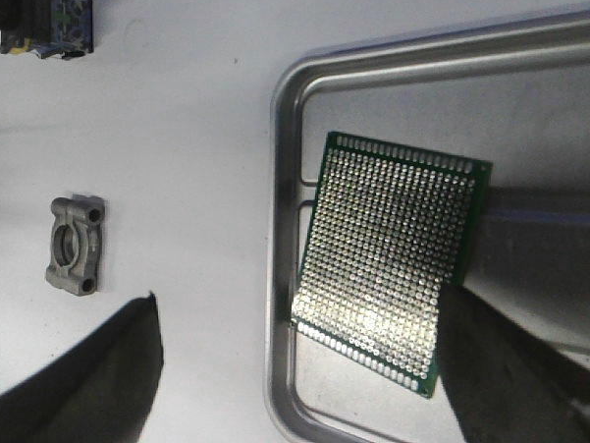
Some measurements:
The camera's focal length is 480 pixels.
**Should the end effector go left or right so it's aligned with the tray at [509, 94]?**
right

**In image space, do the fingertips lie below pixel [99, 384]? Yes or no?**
no

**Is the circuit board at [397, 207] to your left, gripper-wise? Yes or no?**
no

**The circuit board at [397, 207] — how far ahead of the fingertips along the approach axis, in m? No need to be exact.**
0.06 m

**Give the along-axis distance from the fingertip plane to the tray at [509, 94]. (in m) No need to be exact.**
0.05 m

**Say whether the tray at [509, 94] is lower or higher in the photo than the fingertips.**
higher

